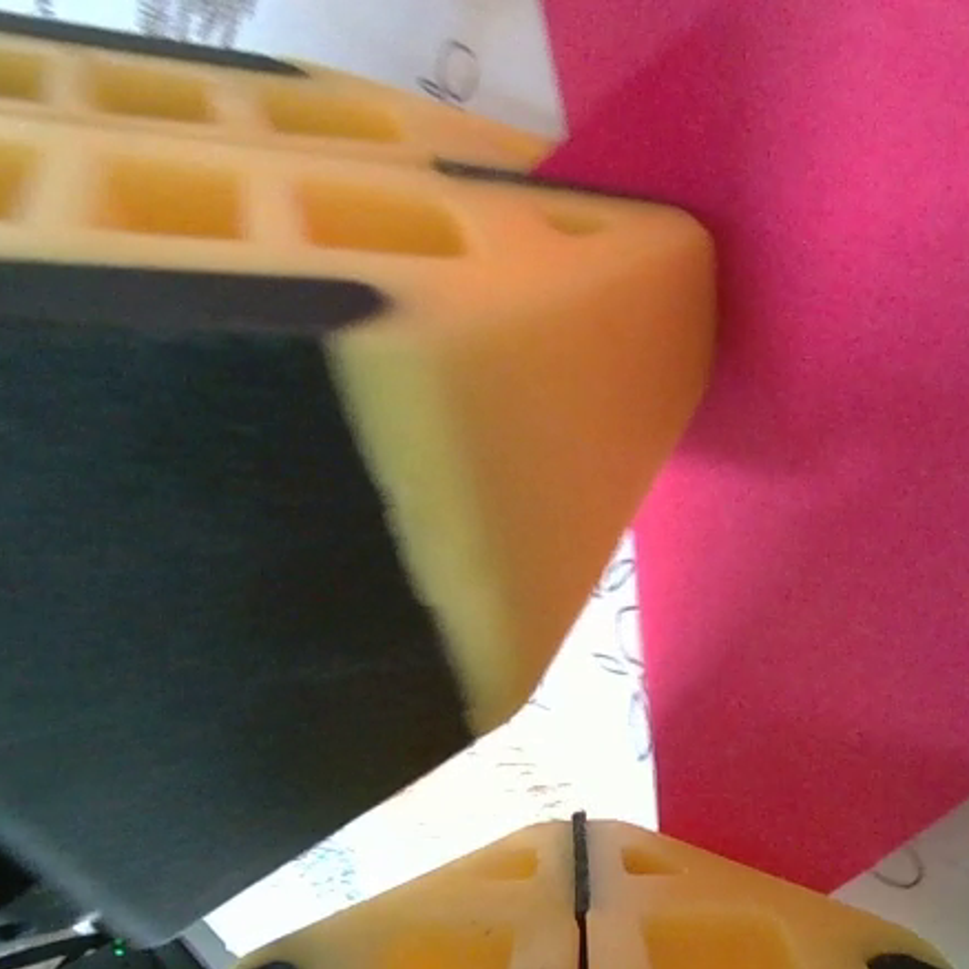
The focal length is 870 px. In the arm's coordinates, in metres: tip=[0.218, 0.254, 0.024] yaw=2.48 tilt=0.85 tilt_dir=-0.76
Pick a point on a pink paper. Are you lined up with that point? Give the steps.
Pink paper: pixel (965, 487)
Spot straight below the gripper: (659, 808)
Gap right in the picture ≈ 0.031 m
Gap up in the picture ≈ 0.047 m
Picture right, in the arm's axes = (cos(yaw), sin(yaw)) = (cos(2.48), sin(2.48)) = (-0.789, 0.614)
Picture up, in the arm's axes = (-sin(yaw), cos(yaw)) = (-0.614, -0.789)
Move = gap right * picture right + gap up * picture up = 0.031 * (-0.789, 0.614) + 0.047 * (-0.614, -0.789) = (-0.053, -0.018) m
Target = tip + move = (0.218, 0.254) + (-0.053, -0.018) = (0.165, 0.236) m
Length of the move = sqrt((-0.053)^2 + (-0.018)^2) = 0.056 m
Lined up (within 0.02 m)? 0.056 >= 0.02, so no
